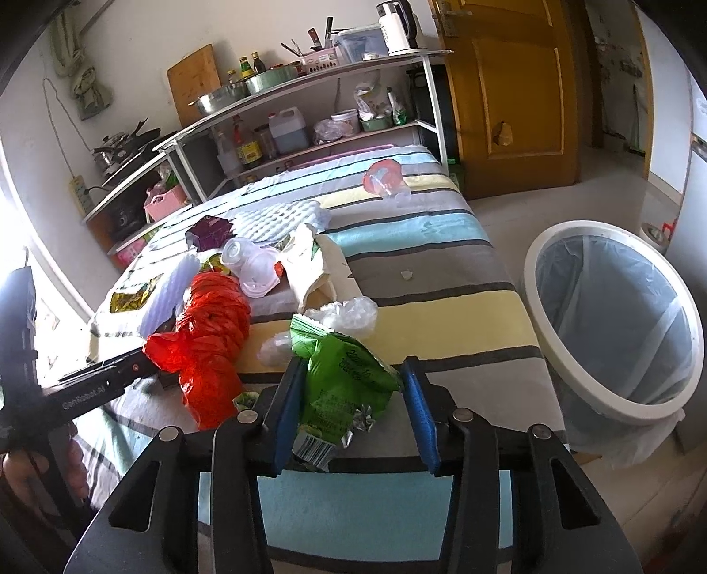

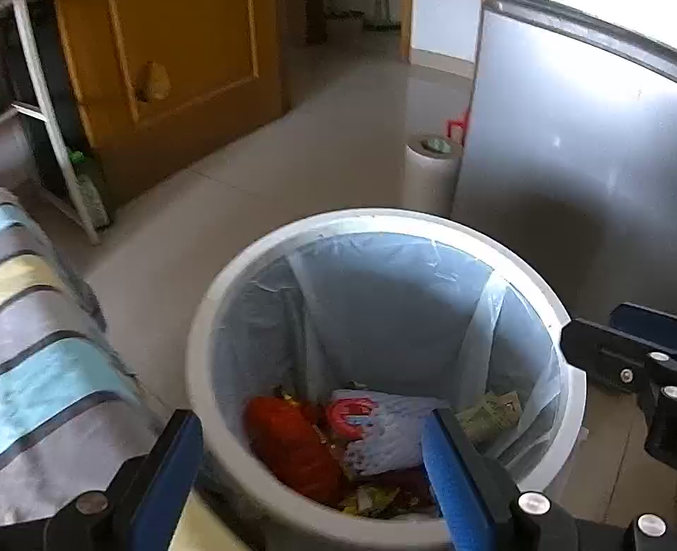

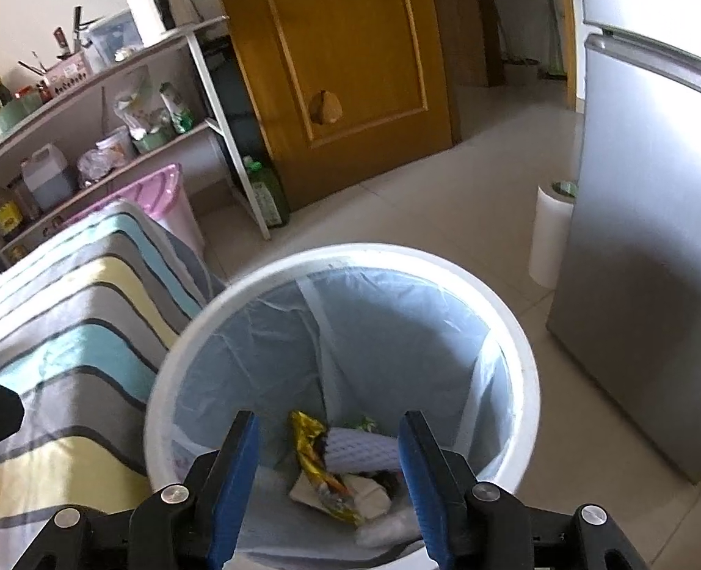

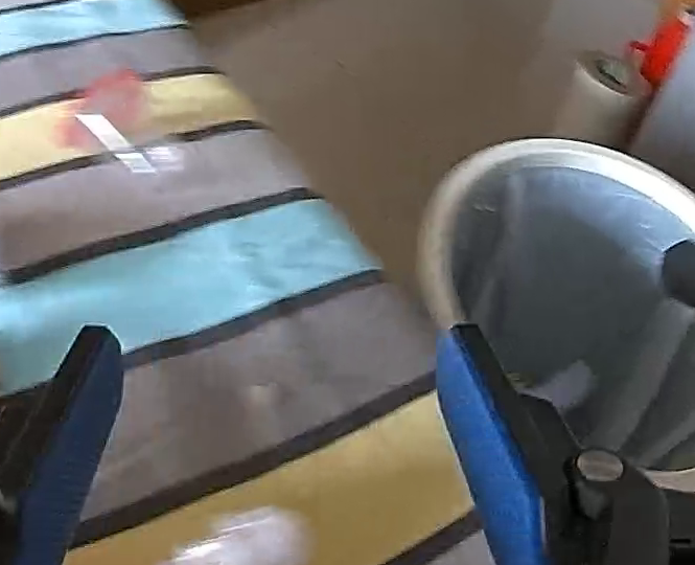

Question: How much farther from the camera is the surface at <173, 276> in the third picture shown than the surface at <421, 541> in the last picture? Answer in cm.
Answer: 25.9

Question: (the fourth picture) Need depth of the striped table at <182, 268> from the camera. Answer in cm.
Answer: 24.0

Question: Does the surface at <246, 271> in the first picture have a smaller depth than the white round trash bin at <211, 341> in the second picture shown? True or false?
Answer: true

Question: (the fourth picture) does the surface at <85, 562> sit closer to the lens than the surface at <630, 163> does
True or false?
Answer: true

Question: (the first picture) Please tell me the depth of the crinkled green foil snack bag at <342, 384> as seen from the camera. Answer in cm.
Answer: 10.4

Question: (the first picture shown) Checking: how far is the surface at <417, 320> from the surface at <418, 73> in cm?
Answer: 137.6

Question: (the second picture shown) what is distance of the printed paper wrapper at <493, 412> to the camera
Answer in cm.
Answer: 28.7

